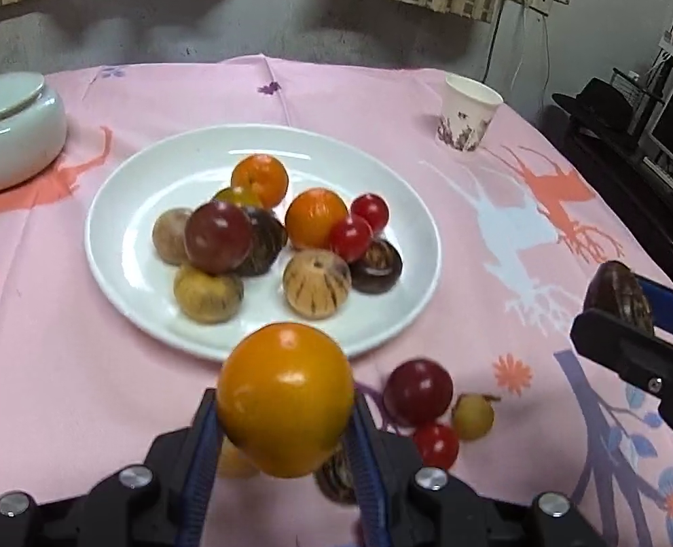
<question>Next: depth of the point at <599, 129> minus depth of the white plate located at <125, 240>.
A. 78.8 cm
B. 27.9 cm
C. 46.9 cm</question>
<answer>A</answer>
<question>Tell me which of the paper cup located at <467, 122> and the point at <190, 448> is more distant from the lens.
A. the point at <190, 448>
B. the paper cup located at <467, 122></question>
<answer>B</answer>
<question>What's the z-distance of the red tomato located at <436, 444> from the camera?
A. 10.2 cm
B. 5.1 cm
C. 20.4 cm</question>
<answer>C</answer>
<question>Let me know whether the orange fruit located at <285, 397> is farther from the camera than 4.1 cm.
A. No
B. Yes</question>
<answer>B</answer>
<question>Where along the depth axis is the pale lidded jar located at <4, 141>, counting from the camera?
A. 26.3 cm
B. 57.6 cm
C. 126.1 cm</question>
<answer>A</answer>
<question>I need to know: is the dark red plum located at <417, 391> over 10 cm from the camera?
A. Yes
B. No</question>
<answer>A</answer>
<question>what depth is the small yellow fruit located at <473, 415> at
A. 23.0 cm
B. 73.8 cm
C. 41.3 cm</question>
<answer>A</answer>
